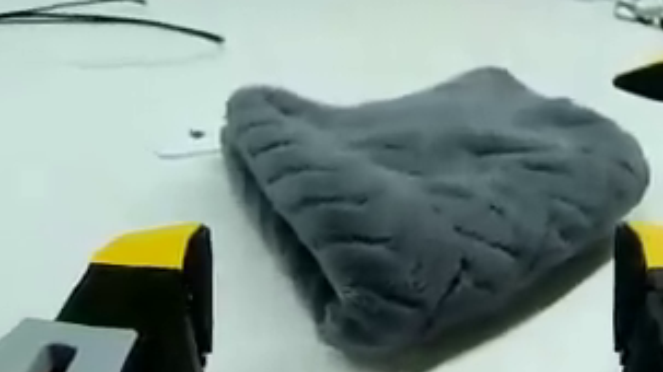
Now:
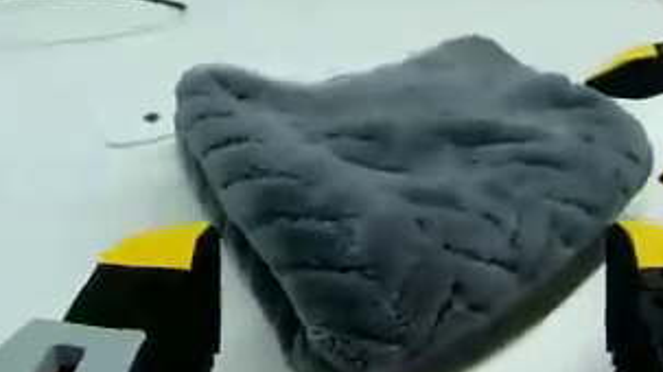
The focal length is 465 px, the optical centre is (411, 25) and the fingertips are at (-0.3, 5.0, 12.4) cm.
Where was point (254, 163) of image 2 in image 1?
[298, 160]
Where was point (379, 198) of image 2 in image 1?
[403, 188]
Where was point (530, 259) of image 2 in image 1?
[530, 247]
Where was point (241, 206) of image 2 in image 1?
[286, 195]
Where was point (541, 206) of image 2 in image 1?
[543, 204]
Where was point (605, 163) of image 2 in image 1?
[602, 171]
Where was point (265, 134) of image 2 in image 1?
[307, 140]
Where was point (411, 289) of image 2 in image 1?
[426, 261]
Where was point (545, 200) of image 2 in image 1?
[547, 199]
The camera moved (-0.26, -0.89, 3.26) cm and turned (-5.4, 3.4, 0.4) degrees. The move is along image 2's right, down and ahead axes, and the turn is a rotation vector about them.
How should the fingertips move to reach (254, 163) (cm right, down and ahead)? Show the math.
In image 1: (298, 160)
Lens distortion: large, but it has little effect on this depth
Without the rotation = (298, 160) rotated by (5.4, -3.4, -0.4) degrees = (272, 116)
Disparity in y = 116 - 163 = -47 px
Pixels from centre = 116 - 25 = 91 px
Depth = (focal length * move down - pixels from centre * move ahead) / disparity = (465 * (-0.89) - 91 * 3.26) / (-47) = (-413.85 - 296.66) / (-47) = -710.51 / (-47) = 15.1 cm
Right of the camera ~ -5.5 cm
Down from the camera ~ 4.8 cm
From the fingertips = (right, down, depth) - fingertips = (-5.5, 4.8, 15.1) - (-0.3, 5.0, 12.4) = (-5.2, -0.2, 2.7) cm
Would the fingertips close on that exact spot? no
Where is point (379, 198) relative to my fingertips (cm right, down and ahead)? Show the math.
In image 1: (403, 188)
Lens distortion: small
Without the rotation = (403, 188) rotated by (5.4, -3.4, -0.4) degrees = (377, 141)
Disparity in y = 141 - 198 = -57 px
Pixels from centre = 141 - 25 = 116 px
Depth = (focal length * move down - pixels from centre * move ahead) / disparity = (465 * (-0.89) - 116 * 3.26) / (-57) = (-413.85 - 378.16) / (-57) = -792.01 / (-57) = 13.9 cm
Right of the camera ~ -1.0 cm
Down from the camera ~ 5.5 cm
From the fingertips = (right, down, depth) - fingertips = (-1.0, 5.5, 13.9) - (-0.3, 5.0, 12.4) = (-0.7, 0.5, 1.5) cm
Would the fingertips close on that exact spot? maybe
